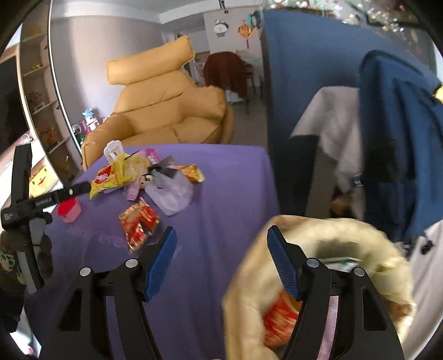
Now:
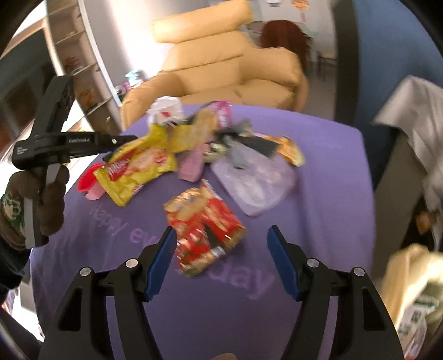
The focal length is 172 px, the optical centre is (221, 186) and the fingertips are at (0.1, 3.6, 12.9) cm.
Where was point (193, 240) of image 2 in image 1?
[135, 231]
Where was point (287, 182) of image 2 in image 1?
[190, 194]
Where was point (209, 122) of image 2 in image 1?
[143, 162]
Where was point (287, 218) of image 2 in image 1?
[192, 214]
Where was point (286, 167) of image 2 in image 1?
[188, 183]
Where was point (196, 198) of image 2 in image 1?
[137, 209]
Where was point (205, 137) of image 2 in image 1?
[141, 172]
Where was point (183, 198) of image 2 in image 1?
[129, 210]
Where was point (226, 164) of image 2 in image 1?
[152, 186]
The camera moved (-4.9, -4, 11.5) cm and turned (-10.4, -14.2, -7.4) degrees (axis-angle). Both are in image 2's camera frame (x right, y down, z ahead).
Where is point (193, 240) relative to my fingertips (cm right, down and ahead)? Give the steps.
Match in image 1: (135, 231)
Lens distortion: large, but it mostly cancels out here
With the camera's turn undone = (135, 231) rotated by (10.4, 14.2, 7.4) degrees = (182, 189)
Shift in y = 189 - 240 = -51 px
Pixels from centre = 189 - 186 = 3 px
Depth = (focal length × move down - pixels from centre × move ahead) / shift = (172 × (-4) - 3 × 11.5) / (-51) = (-688 - 34.5) / (-51) = -722.5 / (-51) = 14.2 cm
Right of the camera ≈ -2.4 cm
Down from the camera ≈ 4.7 cm
Offset = (right, down, depth) - fingertips = (-2.4, 4.7, 14.2) - (0.1, 3.6, 12.9) = (-2.5, 1.1, 1.3) cm
Between the fingers? maybe
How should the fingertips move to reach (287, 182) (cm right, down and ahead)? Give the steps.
Match in image 1: (190, 194)
Lens distortion: too large to triangulate
Estimated depth ≈ 17.3 cm
Right of the camera ≈ 7.0 cm
Down from the camera ≈ -0.4 cm
Offset = (right, down, depth) - fingertips = (7.0, -0.4, 17.3) - (0.1, 3.6, 12.9) = (6.9, -4.0, 4.4) cm
Between the fingers? no
